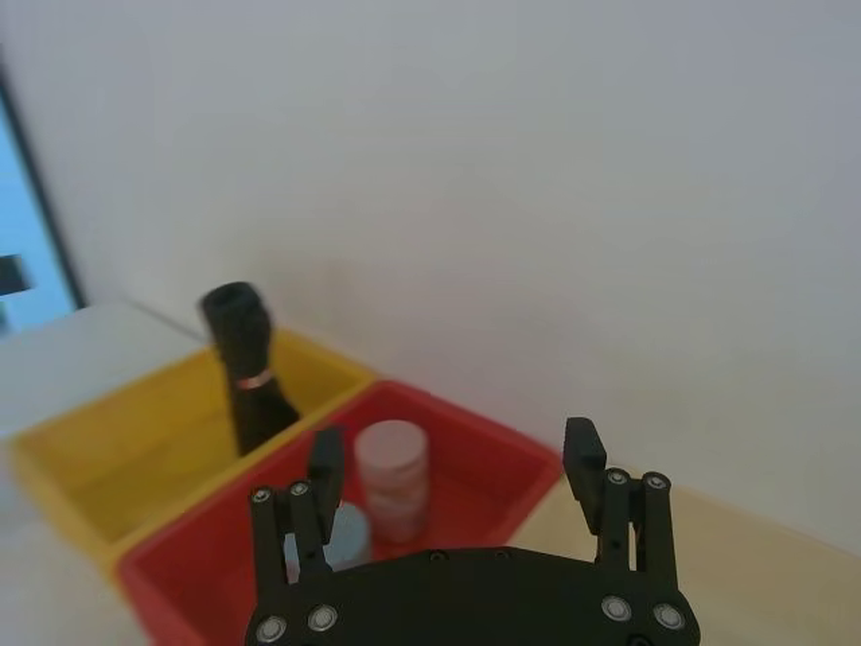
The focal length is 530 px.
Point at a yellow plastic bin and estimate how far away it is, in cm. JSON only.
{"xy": [112, 470], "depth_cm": 46.2}
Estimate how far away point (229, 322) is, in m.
0.392
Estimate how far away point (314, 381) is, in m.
0.506
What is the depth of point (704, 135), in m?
0.256
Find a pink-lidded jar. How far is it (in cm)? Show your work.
Pixel: (390, 447)
Edge pixels: (390, 420), (394, 541)
Size in pixels = sqrt((394 - 390)^2 + (541 - 420)^2) = 121 px
Physical size: about 8.7 cm
Depth = focal length * physical size / size in pixels = 530 * 8.7 / 121 = 38.1 cm
